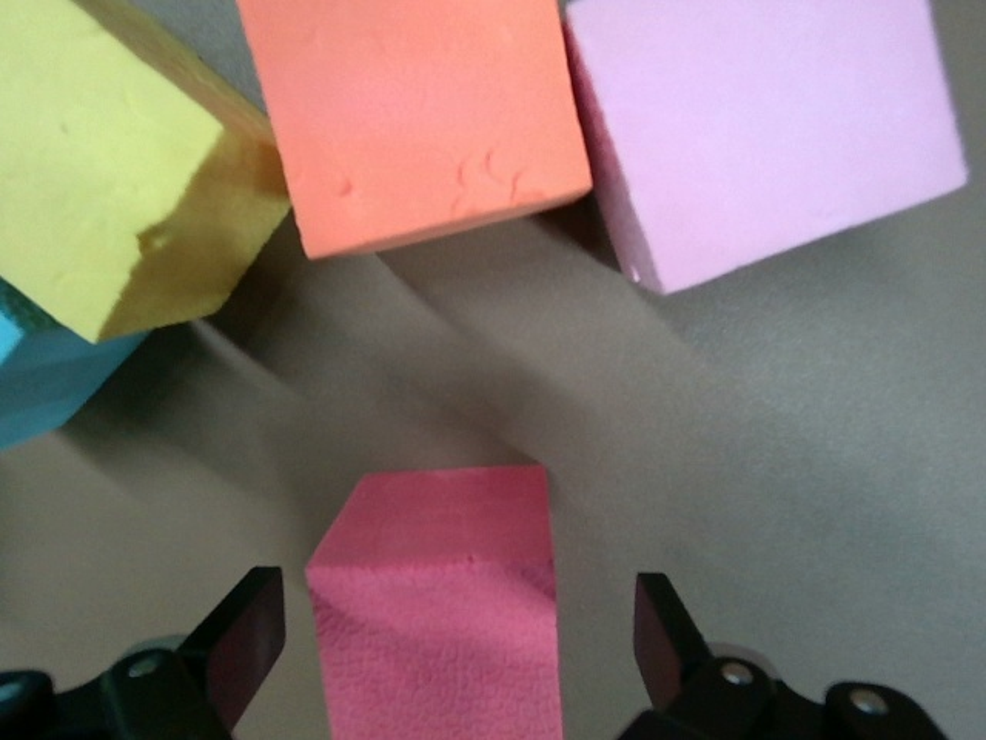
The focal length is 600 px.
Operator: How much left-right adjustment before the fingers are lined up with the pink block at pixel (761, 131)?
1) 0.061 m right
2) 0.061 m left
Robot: 1)
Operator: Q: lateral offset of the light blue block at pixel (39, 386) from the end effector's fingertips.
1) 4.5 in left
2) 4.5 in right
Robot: 1)
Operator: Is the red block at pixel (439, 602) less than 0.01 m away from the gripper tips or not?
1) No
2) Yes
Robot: 1)
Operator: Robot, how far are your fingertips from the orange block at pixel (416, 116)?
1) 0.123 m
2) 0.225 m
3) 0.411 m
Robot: 1)
